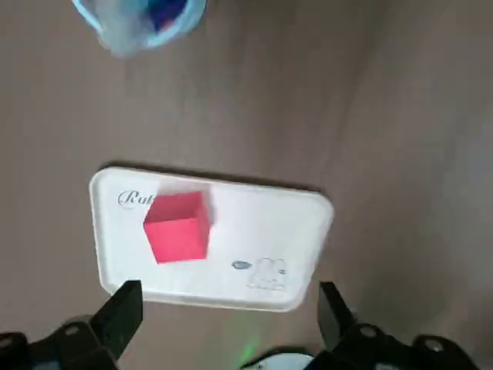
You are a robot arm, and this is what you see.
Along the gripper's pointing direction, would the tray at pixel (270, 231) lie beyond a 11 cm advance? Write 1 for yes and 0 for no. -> 1
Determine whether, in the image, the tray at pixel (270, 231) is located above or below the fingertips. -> Above
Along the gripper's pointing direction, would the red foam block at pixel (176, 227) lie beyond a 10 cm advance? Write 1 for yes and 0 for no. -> 1
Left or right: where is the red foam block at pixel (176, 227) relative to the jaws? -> Left
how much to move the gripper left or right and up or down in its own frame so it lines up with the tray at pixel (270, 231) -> Right 3.6 cm; down 4.3 cm
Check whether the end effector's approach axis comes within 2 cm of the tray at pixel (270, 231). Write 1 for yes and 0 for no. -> 0
